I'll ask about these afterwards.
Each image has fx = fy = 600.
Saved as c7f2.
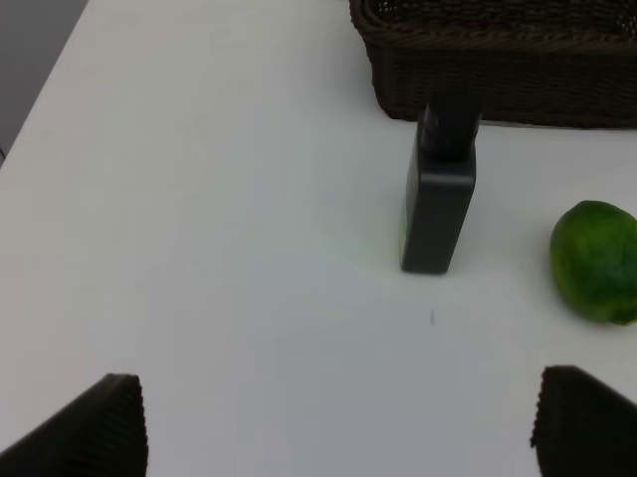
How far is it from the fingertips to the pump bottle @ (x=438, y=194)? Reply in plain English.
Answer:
Right now, the pump bottle @ (x=438, y=194) is 0.246 m from the gripper tips.
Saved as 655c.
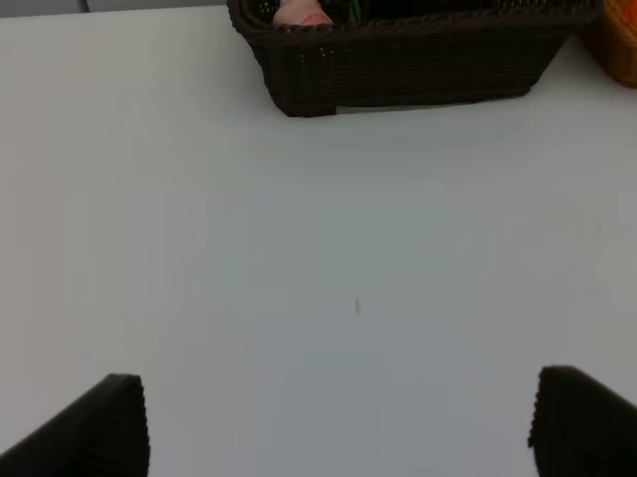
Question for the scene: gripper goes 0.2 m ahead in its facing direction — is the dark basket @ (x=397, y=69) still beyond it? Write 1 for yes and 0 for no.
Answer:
1
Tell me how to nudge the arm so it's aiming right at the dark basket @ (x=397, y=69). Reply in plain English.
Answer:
The sideways and vertical offset from the gripper's axis to the dark basket @ (x=397, y=69) is 0.059 m to the right and 0.012 m up.
